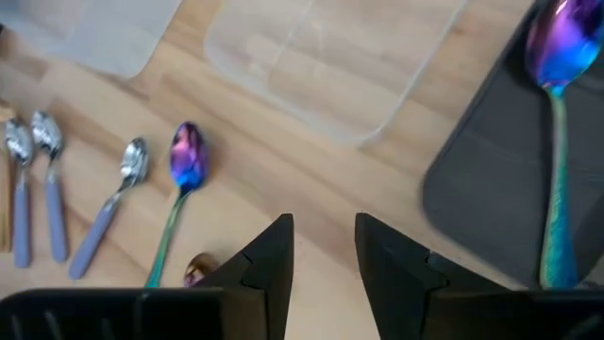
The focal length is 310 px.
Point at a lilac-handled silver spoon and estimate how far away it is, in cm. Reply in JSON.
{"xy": [47, 135], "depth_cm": 33.0}
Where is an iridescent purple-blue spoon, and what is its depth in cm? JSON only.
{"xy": [564, 36], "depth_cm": 19.1}
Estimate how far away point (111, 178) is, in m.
0.319
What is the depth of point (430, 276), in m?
0.064
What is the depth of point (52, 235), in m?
0.325
